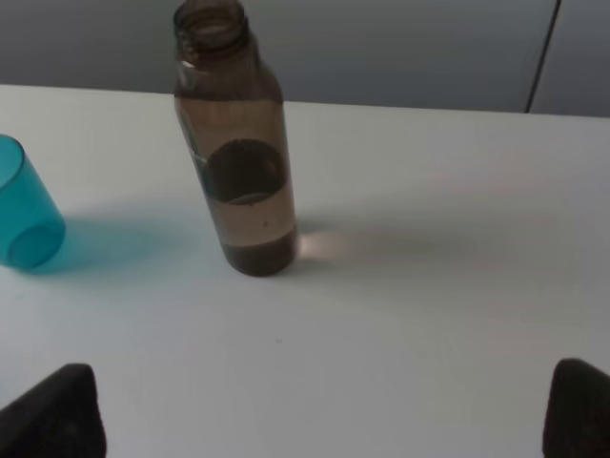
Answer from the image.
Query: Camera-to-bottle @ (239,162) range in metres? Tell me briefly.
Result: 0.352 metres or so.
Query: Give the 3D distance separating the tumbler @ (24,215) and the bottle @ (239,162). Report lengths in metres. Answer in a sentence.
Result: The distance is about 0.186 metres.
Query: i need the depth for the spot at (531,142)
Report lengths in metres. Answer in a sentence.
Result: I'd estimate 0.538 metres.
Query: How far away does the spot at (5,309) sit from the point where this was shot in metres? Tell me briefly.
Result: Approximately 0.443 metres.
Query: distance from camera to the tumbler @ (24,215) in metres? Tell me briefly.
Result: Roughly 0.429 metres from the viewpoint.
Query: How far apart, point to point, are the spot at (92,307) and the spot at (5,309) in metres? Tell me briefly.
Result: About 0.066 metres, straight-line.
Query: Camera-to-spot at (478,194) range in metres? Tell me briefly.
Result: Around 0.502 metres.
